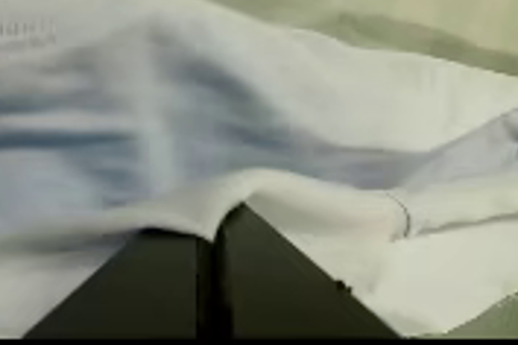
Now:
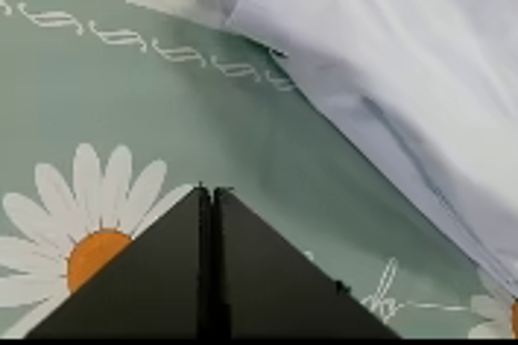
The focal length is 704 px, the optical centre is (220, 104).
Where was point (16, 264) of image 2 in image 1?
out of view
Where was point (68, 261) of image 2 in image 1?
out of view
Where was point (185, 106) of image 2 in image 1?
out of view
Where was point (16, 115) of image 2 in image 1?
out of view
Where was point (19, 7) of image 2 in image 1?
out of view
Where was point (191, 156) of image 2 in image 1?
out of view
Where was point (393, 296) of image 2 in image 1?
out of view
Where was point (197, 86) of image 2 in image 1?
out of view
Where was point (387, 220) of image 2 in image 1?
out of view
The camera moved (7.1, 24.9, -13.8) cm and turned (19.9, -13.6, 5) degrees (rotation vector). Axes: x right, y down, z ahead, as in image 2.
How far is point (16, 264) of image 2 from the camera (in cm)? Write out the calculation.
Match in image 1: out of view, so can't triangulate
Depth ~ 31.0 cm
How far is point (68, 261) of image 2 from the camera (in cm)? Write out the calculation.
Match in image 1: out of view, so can't triangulate
Depth ~ 32.2 cm
